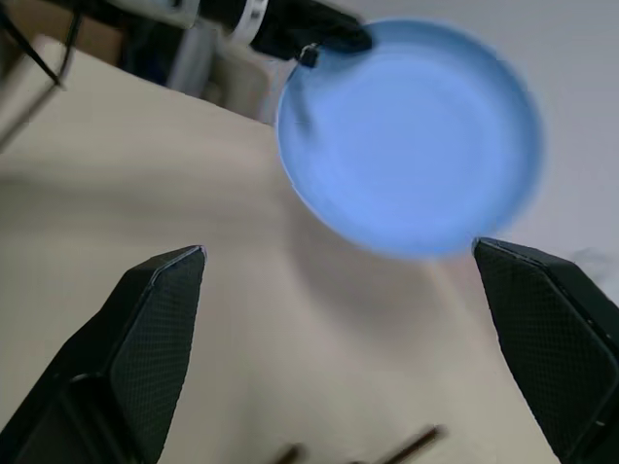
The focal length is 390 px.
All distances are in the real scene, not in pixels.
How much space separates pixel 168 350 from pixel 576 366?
0.073 m

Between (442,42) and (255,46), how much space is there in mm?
154

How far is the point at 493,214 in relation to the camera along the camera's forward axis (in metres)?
0.297

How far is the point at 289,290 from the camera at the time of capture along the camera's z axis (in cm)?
38.2

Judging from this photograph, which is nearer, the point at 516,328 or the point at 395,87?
the point at 516,328

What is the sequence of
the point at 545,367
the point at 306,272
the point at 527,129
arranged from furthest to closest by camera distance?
the point at 306,272 → the point at 527,129 → the point at 545,367

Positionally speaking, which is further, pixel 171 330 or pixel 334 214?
pixel 334 214

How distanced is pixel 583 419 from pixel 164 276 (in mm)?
77

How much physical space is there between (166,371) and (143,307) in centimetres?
1.7

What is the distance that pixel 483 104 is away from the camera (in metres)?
0.317

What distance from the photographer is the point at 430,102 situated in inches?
12.74

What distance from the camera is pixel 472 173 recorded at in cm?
31.0

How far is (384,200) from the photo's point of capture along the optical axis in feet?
1.034

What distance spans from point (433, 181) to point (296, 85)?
0.463ft

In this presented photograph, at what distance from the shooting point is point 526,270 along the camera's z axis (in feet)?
0.255

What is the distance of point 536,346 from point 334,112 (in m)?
0.289

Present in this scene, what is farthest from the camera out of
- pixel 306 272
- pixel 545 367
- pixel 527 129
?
pixel 306 272

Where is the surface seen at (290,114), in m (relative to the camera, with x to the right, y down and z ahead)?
(-0.016, -0.100, 0.327)

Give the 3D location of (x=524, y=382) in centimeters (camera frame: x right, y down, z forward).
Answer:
(4.5, 3.1, 8.0)

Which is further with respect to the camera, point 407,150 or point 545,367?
point 407,150

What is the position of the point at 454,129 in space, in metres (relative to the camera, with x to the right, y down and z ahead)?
(0.119, -0.084, 0.318)

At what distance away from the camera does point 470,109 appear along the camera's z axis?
1.043 feet

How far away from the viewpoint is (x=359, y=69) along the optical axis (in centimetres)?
33.3
